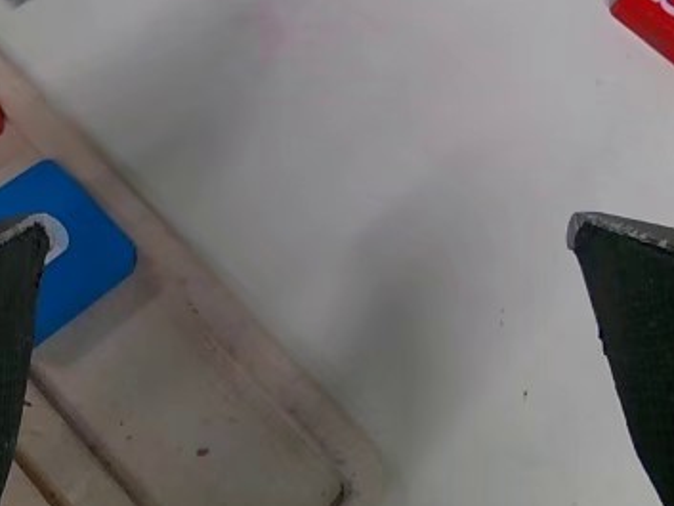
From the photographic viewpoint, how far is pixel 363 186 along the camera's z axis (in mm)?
183

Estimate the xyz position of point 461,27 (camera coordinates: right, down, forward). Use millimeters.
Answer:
(35, -65, 217)

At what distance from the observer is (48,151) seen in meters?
0.167

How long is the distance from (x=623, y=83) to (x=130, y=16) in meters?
0.139

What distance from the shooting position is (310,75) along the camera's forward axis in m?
0.196

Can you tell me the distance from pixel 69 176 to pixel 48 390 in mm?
47

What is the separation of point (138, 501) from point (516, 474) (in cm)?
7.7

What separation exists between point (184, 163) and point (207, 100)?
20 millimetres

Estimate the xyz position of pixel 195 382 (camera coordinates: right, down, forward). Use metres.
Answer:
(-0.029, 0.027, 0.156)

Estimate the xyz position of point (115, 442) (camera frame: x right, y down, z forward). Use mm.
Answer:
(-43, 37, 146)

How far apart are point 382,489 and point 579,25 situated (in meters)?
0.150

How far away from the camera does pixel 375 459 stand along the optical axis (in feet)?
0.511

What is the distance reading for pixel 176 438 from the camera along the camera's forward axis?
15.1 cm

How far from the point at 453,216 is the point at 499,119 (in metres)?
0.036

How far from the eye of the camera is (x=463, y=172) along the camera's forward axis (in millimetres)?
192

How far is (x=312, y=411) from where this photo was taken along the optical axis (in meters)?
0.156

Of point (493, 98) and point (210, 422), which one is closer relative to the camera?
point (210, 422)

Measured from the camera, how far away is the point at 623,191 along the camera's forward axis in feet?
0.669

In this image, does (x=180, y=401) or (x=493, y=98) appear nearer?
(x=180, y=401)

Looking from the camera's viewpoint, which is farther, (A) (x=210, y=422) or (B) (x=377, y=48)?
(B) (x=377, y=48)

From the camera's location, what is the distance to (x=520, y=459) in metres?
0.165
